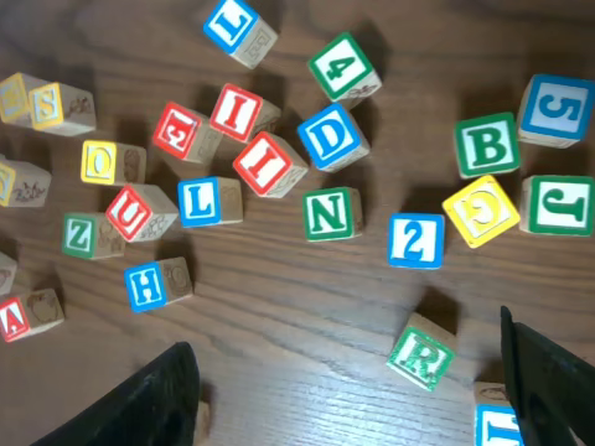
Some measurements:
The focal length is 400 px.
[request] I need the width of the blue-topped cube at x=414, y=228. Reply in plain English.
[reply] About 29 mm across.
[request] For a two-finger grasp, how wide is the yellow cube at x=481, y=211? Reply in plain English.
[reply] Best guess: 30 mm.
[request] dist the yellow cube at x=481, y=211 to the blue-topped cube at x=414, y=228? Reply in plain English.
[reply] ~37 mm
